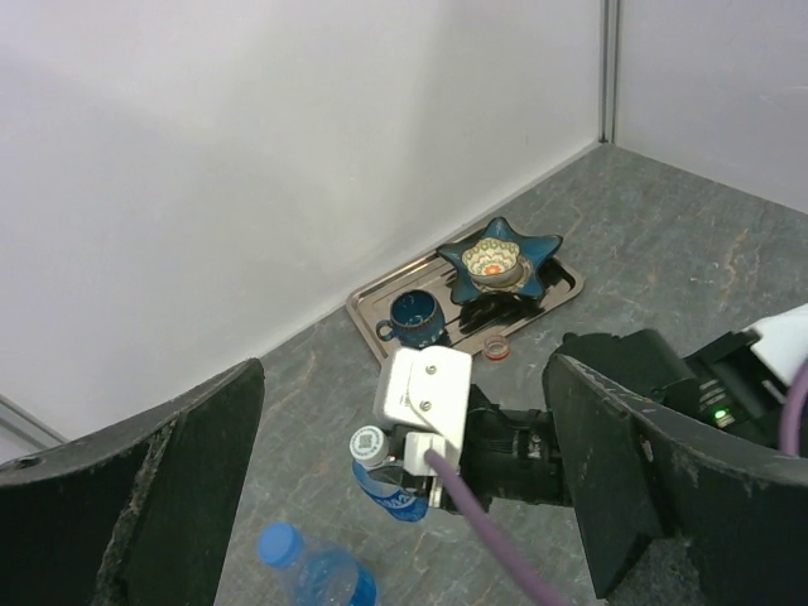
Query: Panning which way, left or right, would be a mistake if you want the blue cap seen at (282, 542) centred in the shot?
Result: Right.
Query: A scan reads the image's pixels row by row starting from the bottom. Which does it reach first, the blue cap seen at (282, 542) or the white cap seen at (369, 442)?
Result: The blue cap.
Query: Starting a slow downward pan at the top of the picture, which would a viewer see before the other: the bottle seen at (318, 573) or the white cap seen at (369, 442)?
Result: The white cap.
